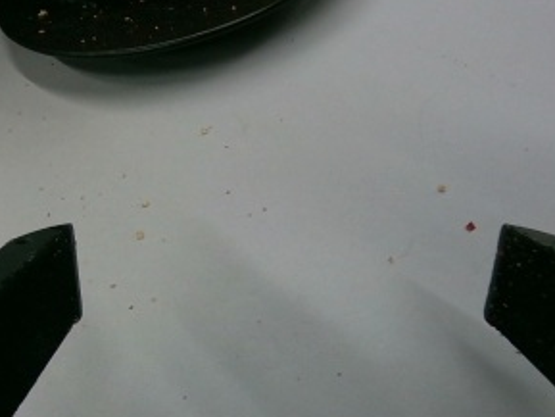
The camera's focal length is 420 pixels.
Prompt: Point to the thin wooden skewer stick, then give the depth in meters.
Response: no thin wooden skewer stick visible

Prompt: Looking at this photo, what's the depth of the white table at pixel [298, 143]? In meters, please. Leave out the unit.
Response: 0.160

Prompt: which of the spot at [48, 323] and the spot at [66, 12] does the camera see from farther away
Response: spot at [66, 12]

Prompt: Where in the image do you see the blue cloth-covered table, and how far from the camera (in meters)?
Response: not in this picture

